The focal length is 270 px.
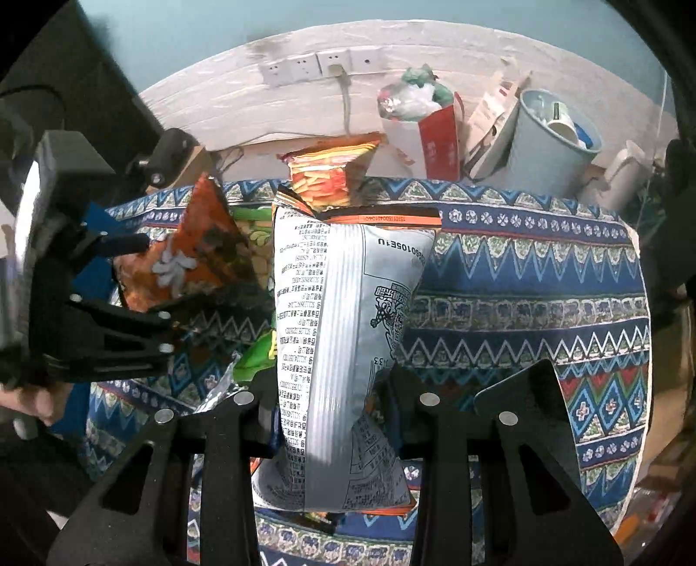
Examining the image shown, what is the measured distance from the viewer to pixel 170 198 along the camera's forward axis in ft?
0.926

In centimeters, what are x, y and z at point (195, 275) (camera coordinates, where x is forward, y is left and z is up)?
(18.5, 10.8, 0.5)

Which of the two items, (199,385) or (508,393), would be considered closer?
(508,393)

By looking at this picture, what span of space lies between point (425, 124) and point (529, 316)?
444 millimetres

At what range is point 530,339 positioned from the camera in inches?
6.76

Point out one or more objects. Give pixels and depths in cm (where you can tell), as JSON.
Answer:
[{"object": "cloth", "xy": [544, 283], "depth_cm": 18.0}, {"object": "pale blue bin", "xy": [548, 139]}, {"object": "silver-backed snack bag", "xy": [344, 331], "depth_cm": 8.4}]

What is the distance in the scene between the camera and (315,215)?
0.113 m

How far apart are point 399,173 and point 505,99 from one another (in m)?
0.378

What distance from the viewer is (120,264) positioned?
0.184 meters

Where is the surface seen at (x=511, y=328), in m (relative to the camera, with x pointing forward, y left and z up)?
(0.180, -0.139, -0.037)

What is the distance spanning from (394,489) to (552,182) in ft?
2.366

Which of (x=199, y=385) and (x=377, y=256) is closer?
(x=377, y=256)

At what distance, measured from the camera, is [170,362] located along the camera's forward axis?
12.4 centimetres

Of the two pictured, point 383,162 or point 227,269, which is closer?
point 227,269

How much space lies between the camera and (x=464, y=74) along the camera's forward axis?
476mm

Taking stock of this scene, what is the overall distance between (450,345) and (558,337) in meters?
0.101

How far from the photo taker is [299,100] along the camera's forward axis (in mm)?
671

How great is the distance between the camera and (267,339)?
0.613ft
